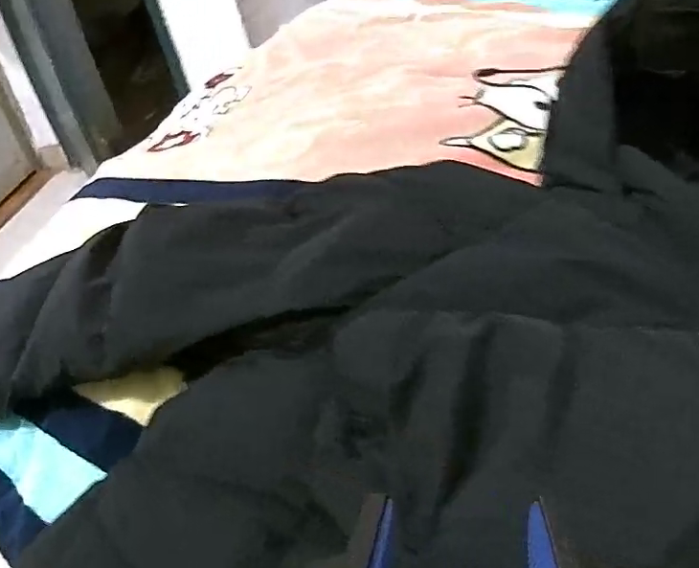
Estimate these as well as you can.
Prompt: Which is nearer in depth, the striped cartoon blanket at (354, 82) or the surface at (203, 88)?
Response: The striped cartoon blanket at (354, 82).

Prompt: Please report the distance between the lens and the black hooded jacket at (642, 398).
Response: 0.212 m.

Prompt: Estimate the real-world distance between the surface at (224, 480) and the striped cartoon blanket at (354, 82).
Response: 0.520 m.

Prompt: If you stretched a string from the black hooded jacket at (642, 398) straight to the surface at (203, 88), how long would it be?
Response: 0.766 m.

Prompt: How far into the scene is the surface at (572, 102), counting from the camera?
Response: 0.362 m.

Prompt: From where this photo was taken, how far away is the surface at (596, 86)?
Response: 0.347 m.

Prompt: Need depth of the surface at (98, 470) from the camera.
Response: 0.320 m.

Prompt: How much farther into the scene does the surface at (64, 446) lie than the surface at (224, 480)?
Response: 0.089 m.

